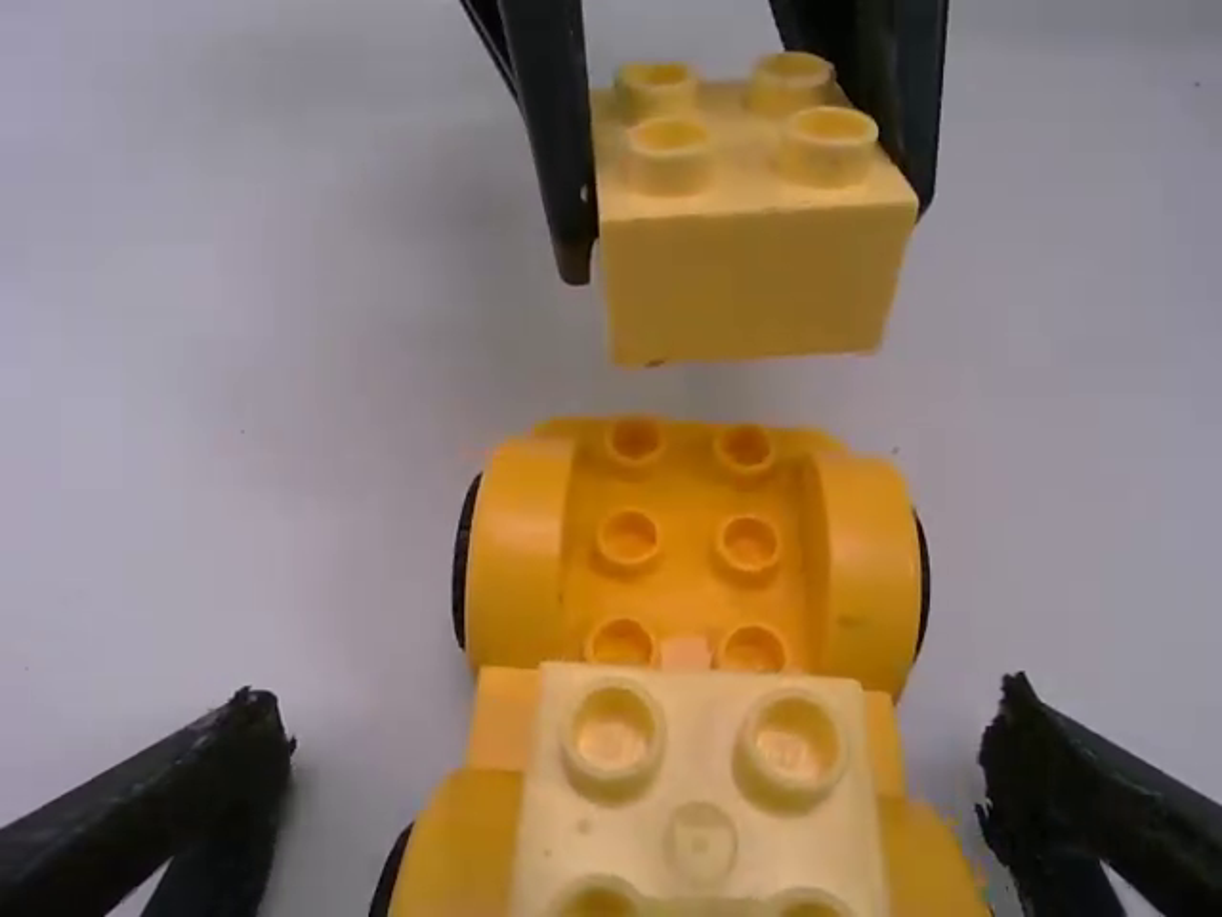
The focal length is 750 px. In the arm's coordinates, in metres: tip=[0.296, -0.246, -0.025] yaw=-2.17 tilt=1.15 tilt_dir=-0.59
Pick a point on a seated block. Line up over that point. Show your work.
Seated block: at (701, 788)
Spot straight below the gripper: (631, 736)
Error right in the picture: about 0.007 m
Error up in the picture: about -0.014 m
Picture right, in the arm's axes = (cos(yaw), sin(yaw)) = (cos(-2.17), sin(-2.17)) = (-0.564, -0.826)
Picture up, in the arm's axes = (-sin(yaw), cos(yaw)) = (0.826, -0.564)
Move = error right * picture right + error up * picture up = 0.007 * (-0.564, -0.826) + (-0.014) * (0.826, -0.564) = (-0.016, 0.002) m
Target = tip + move = (0.296, -0.246) + (-0.016, 0.002) = (0.280, -0.244) m
Length of the move = sqrt((-0.016)^2 + 0.002^2) = 0.016 m
Lined up before moving (within 0.02 m)? 0.016 < 0.02, so yes
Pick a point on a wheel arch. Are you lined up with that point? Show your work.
Wheel arch: at (520, 554)
Spot straight below the gripper: (631, 736)
Error right in the picture: about -0.012 m
Error up in the picture: about 0.016 m
Picture right, in the arm's axes = (cos(yaw), sin(yaw)) = (cos(-2.17), sin(-2.17)) = (-0.564, -0.826)
Picture up, in the arm's axes = (-sin(yaw), cos(yaw)) = (0.826, -0.564)
Move = error right * picture right + error up * picture up = -0.012 * (-0.564, -0.826) + 0.016 * (0.826, -0.564) = (0.020, 0.001) m
Target = tip + move = (0.296, -0.246) + (0.020, 0.001) = (0.316, -0.245) m
Length of the move = sqrt(0.020^2 + 0.001^2) = 0.02002 m
Lined up (within 0.02 m)? 0.02002 >= 0.02, so no
